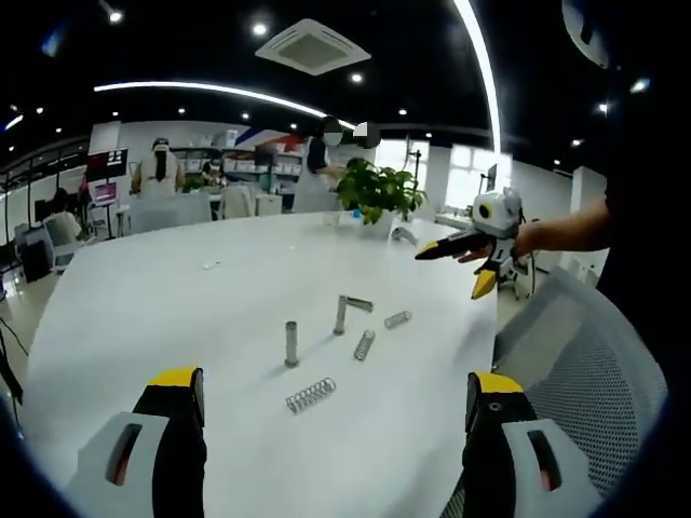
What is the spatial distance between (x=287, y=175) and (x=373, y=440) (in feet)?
17.179

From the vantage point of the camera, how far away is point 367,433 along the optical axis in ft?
0.548

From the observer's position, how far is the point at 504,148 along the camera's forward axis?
3369mm

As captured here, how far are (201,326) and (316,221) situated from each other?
3.167ft

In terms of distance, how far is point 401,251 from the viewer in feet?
2.574

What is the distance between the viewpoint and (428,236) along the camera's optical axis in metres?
1.152

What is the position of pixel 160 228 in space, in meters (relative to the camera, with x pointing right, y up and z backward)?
(-0.903, 0.199, -0.860)

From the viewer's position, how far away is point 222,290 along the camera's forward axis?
38.4 cm

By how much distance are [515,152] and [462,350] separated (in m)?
5.210

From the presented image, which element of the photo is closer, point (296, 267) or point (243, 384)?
point (243, 384)

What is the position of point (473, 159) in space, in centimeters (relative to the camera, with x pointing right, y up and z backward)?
(284.7, 236.1, -393.4)

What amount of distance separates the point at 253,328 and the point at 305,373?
10.9 centimetres

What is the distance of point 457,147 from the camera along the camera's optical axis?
405.5cm

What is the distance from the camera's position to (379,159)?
5092 mm

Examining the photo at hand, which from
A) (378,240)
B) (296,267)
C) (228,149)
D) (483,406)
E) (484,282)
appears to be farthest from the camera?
(228,149)

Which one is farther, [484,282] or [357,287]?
[357,287]

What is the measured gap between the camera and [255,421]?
0.163 m

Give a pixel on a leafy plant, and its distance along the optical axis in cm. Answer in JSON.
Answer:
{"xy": [377, 189], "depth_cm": 86.6}
